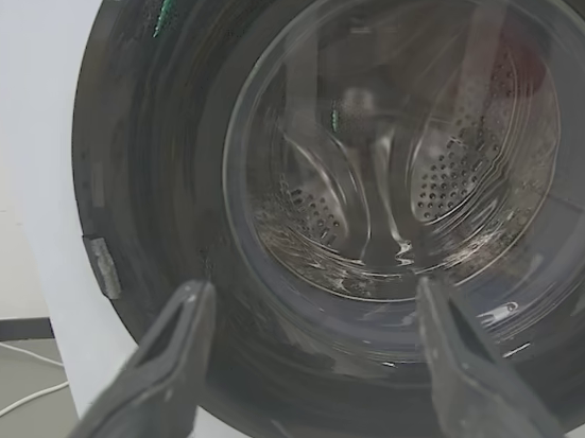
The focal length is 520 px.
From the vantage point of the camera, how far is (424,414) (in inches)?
16.67

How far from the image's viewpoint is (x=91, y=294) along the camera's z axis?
0.415 metres

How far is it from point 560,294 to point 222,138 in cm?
30.6

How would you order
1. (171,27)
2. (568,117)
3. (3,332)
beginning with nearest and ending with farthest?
(171,27)
(568,117)
(3,332)

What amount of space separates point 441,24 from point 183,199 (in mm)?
221

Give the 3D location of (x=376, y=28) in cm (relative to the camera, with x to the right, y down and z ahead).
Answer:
(5.9, -13.3, 37.4)

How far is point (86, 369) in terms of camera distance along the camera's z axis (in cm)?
44.3

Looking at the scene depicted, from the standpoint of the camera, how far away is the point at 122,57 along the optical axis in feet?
1.086

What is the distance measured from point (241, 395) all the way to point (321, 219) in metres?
0.161

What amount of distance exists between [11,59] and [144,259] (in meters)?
0.155

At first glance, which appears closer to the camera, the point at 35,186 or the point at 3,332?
the point at 35,186

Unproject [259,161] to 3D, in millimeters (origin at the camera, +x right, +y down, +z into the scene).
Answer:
(-25, -43, 410)

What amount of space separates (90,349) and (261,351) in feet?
0.468

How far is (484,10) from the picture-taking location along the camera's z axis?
36.4 cm

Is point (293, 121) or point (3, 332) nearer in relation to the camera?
point (293, 121)

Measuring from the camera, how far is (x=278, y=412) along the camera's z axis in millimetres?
420

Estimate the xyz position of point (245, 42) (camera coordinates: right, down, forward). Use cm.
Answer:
(-3.0, -11.2, 34.7)

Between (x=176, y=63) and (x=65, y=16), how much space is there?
0.080 m

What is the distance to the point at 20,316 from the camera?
3.613 feet

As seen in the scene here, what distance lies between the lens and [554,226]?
0.440 meters

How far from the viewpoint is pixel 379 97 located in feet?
1.345

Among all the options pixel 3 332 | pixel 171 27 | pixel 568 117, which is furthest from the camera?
pixel 3 332
